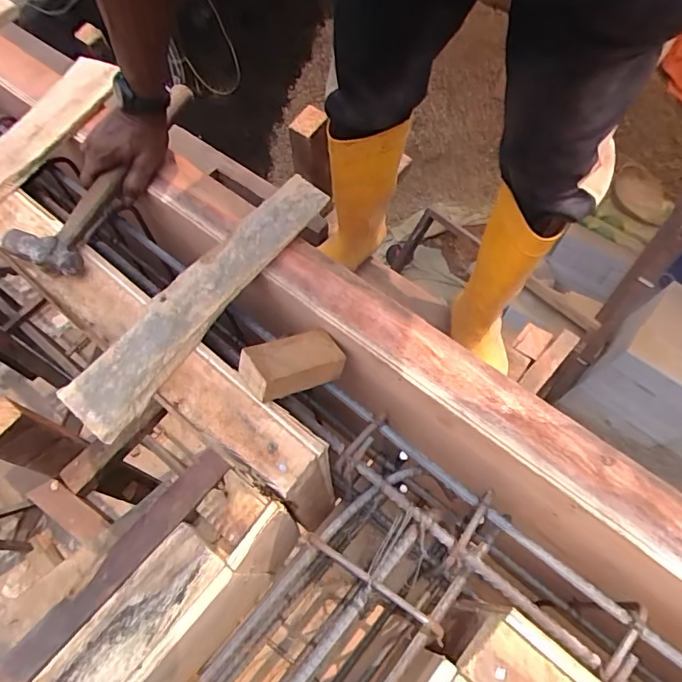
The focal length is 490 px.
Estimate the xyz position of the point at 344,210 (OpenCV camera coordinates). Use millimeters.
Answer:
(6, -238, 888)

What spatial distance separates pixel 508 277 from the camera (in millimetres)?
725

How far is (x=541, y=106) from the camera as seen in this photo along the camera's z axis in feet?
1.813

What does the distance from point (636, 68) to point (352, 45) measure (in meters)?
0.321

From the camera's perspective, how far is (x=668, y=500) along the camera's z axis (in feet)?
1.432

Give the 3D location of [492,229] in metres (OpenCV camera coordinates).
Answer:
(0.224, -0.166, 0.727)

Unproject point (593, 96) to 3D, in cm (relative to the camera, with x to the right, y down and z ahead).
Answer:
(26.1, -25.3, 51.0)

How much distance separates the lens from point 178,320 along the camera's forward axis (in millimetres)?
504

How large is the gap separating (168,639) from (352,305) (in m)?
0.346

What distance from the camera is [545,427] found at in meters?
0.471

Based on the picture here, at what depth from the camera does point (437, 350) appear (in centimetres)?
50.7

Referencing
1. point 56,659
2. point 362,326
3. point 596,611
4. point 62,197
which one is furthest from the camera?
point 62,197

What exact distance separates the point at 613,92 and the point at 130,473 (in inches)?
42.56

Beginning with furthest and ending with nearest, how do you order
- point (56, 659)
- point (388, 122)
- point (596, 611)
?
point (388, 122) > point (596, 611) > point (56, 659)

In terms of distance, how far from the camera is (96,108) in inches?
25.72

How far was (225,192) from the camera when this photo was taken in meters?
0.604

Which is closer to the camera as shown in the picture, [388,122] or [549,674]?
[549,674]

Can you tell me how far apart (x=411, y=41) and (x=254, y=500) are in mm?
551

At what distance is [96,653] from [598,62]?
693 millimetres

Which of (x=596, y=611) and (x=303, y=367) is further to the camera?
(x=596, y=611)

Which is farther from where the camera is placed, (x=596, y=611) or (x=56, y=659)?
(x=596, y=611)

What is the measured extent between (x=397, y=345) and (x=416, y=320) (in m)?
0.037

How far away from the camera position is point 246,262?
536mm
